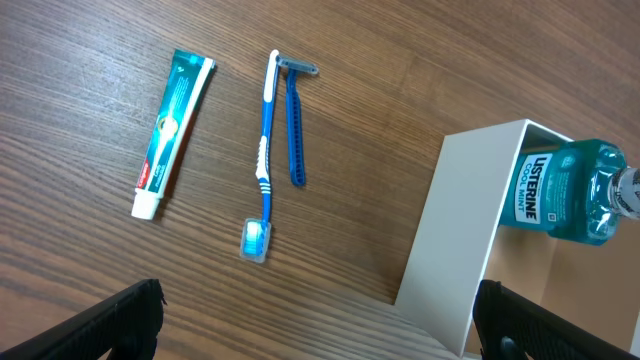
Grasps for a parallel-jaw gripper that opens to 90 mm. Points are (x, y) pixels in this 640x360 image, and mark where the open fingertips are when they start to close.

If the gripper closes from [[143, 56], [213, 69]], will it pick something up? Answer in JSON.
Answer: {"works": false, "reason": "slips"}

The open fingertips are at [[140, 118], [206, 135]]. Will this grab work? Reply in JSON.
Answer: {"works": true}

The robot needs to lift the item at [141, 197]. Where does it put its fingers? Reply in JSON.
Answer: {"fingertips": [[143, 124], [197, 143]]}

